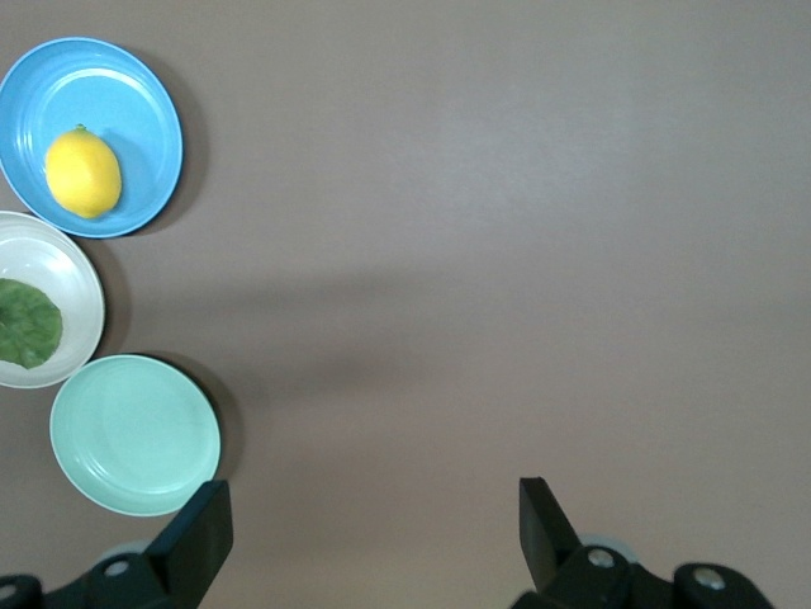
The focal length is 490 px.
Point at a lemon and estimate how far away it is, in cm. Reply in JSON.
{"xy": [83, 175], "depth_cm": 47.2}
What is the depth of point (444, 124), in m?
0.51
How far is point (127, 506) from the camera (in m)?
0.58
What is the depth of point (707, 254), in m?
0.53
